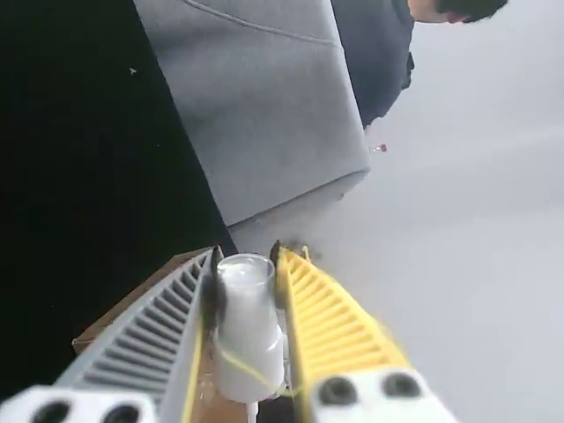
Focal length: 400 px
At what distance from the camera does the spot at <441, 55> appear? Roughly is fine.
154 centimetres
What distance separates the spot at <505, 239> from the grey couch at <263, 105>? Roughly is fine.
110 centimetres
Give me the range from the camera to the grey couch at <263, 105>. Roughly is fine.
58 centimetres
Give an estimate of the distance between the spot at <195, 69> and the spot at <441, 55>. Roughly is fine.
129 centimetres
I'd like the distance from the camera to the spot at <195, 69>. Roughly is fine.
56 centimetres
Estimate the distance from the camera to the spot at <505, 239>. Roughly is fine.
132 centimetres
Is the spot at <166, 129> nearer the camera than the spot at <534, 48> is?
yes
